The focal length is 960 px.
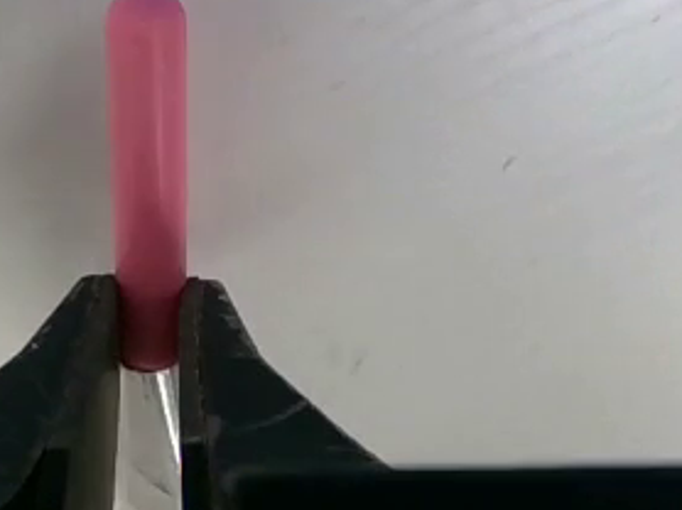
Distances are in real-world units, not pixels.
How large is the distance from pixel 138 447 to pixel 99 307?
5.3 centimetres

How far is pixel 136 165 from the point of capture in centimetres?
12.3

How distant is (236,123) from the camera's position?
14.9 cm

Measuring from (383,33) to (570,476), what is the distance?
113 mm

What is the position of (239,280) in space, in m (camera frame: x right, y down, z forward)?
(-0.018, 0.004, 0.167)

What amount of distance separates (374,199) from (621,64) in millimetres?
42

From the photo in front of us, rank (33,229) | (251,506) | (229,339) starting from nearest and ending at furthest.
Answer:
(251,506) < (229,339) < (33,229)

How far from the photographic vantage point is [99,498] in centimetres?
8.9

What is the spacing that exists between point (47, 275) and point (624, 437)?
11.1 cm

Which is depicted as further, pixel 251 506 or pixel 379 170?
pixel 379 170

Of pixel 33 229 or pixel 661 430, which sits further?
pixel 661 430

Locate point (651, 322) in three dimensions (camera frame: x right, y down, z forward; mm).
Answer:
(52, 11, 175)

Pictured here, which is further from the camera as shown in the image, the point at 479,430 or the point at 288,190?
the point at 479,430

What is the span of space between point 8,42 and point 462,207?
0.251 feet

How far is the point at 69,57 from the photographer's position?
141mm

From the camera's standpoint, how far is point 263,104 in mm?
147

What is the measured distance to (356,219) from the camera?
16.1 centimetres

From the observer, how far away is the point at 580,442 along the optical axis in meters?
0.19

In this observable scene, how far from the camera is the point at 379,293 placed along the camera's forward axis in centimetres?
17.0

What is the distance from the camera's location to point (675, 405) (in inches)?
7.37

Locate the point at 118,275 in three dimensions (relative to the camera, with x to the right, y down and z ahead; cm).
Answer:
(-3.2, 0.3, 13.7)

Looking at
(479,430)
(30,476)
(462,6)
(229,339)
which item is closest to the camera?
(30,476)
